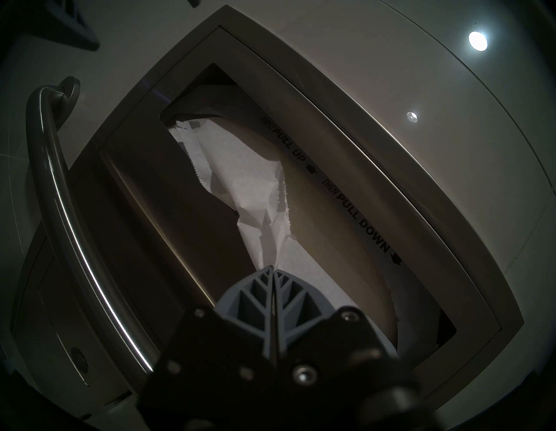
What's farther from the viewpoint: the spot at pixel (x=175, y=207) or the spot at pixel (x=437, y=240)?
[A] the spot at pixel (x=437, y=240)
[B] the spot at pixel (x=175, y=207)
B
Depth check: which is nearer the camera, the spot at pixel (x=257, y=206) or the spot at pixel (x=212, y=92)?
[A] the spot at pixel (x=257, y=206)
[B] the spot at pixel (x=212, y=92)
A
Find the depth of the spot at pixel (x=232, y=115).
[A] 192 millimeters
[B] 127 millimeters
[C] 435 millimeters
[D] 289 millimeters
A
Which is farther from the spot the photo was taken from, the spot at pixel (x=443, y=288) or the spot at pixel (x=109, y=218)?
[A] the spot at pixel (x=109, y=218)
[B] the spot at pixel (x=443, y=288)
A
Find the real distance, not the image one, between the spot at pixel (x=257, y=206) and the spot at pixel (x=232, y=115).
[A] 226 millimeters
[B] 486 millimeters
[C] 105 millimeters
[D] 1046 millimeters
C
